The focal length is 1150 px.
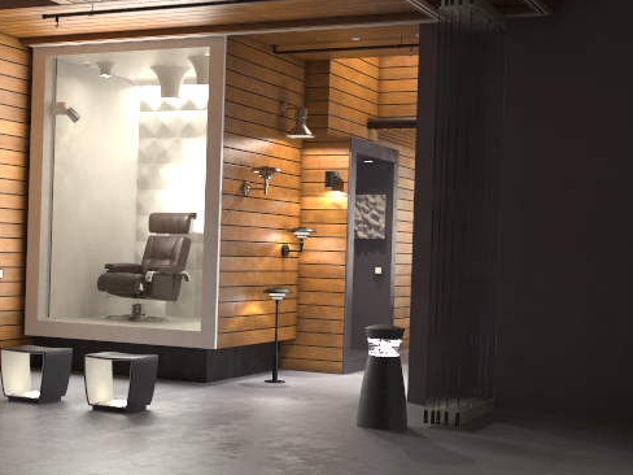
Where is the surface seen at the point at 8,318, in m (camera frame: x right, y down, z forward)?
(-2.83, 0.75, 10.40)

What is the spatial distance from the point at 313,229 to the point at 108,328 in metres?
2.34

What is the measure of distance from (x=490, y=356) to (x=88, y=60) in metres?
4.77

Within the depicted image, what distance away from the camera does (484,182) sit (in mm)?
8343

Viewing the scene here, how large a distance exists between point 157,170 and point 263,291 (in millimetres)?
2396

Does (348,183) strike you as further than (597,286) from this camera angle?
Yes

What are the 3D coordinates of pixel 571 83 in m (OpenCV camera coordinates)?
(1.91, -1.16, 8.82)

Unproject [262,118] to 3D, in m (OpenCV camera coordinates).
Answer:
(-0.50, -1.09, 10.55)

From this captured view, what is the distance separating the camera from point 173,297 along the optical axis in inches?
439

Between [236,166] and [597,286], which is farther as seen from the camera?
[236,166]

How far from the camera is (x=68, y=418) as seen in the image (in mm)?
7664

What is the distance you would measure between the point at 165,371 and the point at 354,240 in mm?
3163

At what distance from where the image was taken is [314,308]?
1131 centimetres

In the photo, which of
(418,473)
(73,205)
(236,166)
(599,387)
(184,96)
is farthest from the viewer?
(184,96)

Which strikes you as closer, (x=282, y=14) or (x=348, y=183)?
(x=282, y=14)

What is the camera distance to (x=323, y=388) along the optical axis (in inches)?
392

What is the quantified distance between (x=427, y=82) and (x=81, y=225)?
152 inches

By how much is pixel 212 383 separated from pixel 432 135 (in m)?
2.89

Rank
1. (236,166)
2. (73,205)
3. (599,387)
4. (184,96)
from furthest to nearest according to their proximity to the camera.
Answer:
1. (184,96)
2. (73,205)
3. (236,166)
4. (599,387)

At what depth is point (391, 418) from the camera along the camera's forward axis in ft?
25.5

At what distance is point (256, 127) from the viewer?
10.4 meters

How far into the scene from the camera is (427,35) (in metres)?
9.27

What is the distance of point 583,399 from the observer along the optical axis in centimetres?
873
